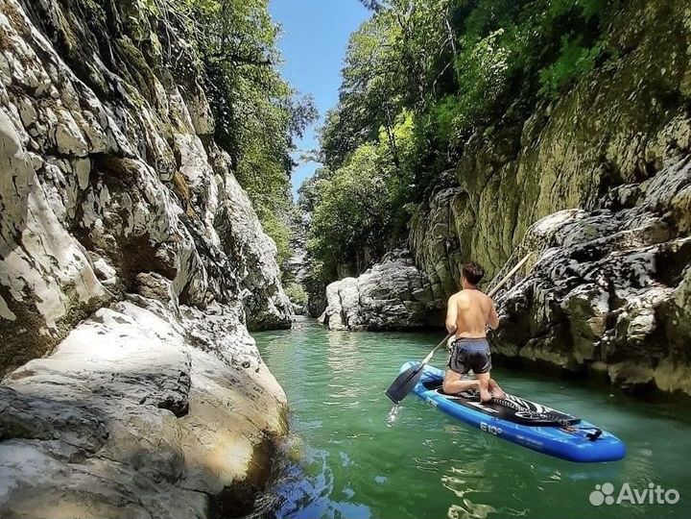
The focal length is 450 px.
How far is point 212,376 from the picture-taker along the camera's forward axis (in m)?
4.02

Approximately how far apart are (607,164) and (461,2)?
11657 millimetres

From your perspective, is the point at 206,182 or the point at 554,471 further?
the point at 206,182

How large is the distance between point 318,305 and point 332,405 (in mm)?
24130

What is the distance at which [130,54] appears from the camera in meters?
6.89

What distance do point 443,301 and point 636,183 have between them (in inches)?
377

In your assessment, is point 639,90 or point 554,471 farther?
point 639,90

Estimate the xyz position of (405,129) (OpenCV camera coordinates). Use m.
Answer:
(2.79, -6.05, 20.73)

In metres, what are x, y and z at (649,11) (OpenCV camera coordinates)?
(4.94, -4.03, 7.25)

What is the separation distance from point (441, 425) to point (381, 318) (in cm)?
1193

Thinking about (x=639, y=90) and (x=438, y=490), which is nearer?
(x=438, y=490)

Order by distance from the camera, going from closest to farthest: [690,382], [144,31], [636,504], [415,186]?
[636,504] < [690,382] < [144,31] < [415,186]

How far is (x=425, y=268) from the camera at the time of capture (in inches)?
654

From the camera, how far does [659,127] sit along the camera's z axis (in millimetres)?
6492

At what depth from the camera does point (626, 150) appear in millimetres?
7090

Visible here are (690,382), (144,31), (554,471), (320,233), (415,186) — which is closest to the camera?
(554,471)

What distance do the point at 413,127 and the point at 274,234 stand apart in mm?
9762

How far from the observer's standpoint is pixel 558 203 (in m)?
8.68

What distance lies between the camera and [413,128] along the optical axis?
64.1 feet

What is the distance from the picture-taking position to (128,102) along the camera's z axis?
18.7ft

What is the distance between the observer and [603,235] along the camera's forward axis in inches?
249

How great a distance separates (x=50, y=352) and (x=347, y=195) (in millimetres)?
20796

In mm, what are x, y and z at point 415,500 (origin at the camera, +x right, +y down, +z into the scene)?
(442, 1527, 2832)
